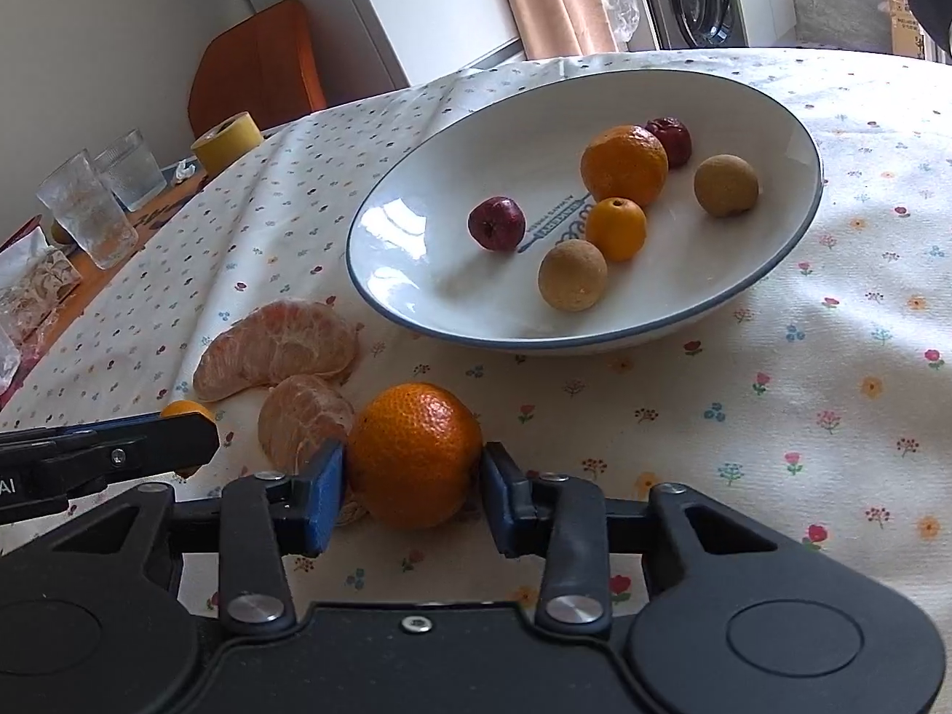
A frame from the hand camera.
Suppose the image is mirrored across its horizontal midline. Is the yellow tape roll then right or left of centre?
Left
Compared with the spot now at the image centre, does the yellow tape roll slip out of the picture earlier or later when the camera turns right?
Earlier
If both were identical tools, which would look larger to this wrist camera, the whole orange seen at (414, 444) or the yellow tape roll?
The whole orange
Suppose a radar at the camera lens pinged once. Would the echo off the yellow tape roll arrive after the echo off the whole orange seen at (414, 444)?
Yes
